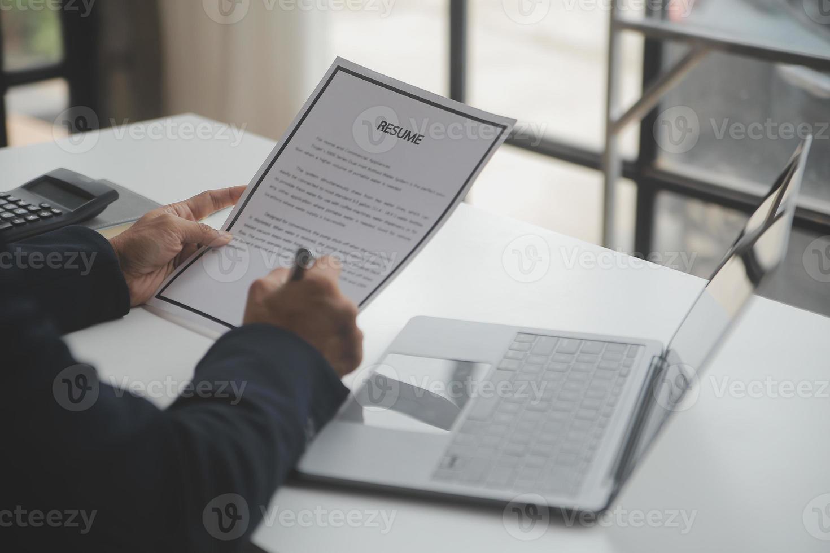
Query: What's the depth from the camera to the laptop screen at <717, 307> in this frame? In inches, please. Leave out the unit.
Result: 37
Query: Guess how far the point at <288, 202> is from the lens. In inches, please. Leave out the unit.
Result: 46
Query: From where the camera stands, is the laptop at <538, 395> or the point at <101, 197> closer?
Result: laptop at <538, 395>
